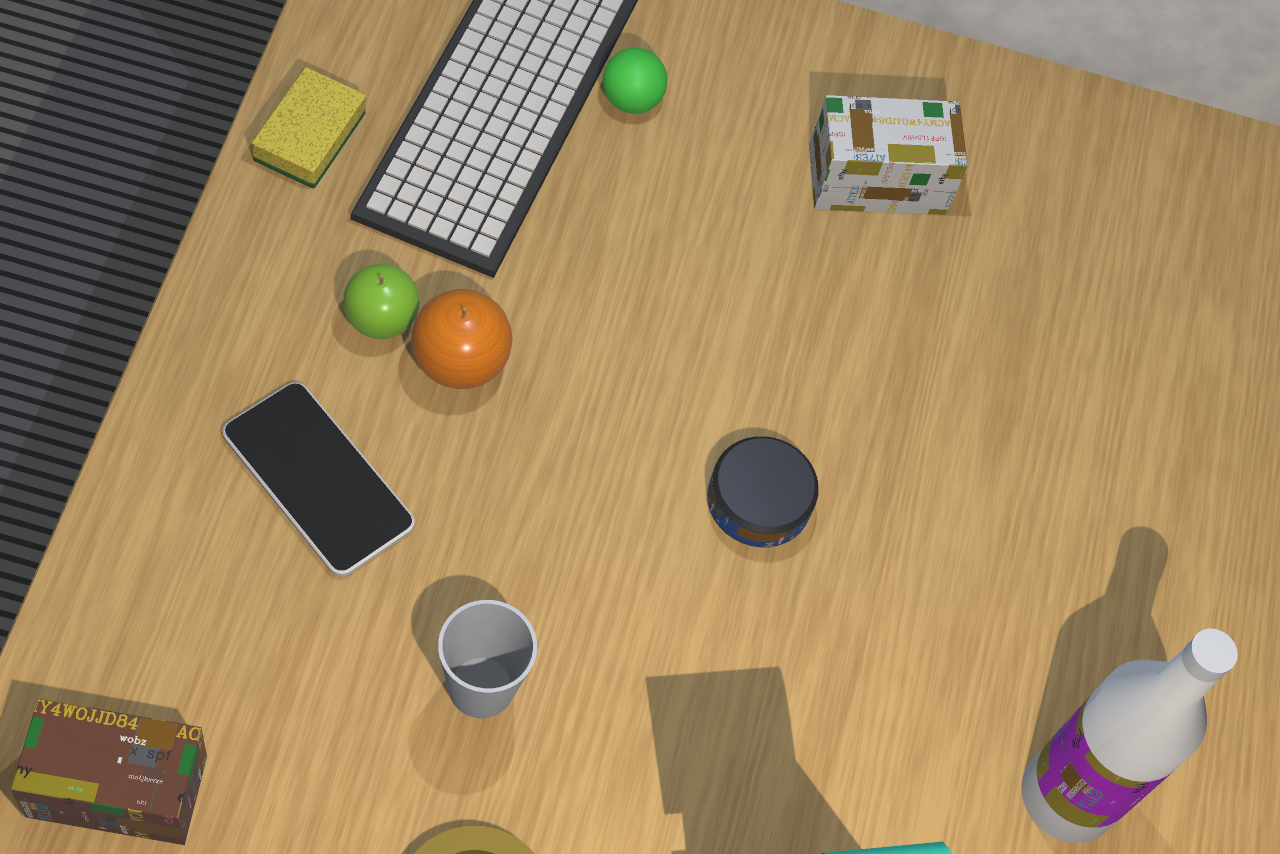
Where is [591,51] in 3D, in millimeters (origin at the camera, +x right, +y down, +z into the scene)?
(-43, -330, 1827)

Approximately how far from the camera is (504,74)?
71.03 inches

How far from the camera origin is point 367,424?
1.652 m

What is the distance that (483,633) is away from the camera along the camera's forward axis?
153.8 centimetres

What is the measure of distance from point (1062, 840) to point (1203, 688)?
0.272 meters

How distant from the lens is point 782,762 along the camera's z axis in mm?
1564

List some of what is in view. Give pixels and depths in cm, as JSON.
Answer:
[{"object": "bottle", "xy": [1124, 740], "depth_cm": 139.7}, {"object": "box", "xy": [110, 771], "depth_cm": 143.1}]

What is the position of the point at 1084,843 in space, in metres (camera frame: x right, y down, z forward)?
(0.335, 0.314, 1.564)

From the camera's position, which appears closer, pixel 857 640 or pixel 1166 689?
pixel 1166 689

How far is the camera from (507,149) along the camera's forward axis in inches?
69.63

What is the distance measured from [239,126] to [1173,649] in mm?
886

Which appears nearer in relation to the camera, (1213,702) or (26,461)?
(1213,702)

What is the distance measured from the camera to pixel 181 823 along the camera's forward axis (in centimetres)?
144.4

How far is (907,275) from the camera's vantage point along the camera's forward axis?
1.780m

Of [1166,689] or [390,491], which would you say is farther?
[390,491]

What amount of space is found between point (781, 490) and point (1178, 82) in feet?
1.920

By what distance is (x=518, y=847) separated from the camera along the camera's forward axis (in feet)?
4.873

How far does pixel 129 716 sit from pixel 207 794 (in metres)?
0.091
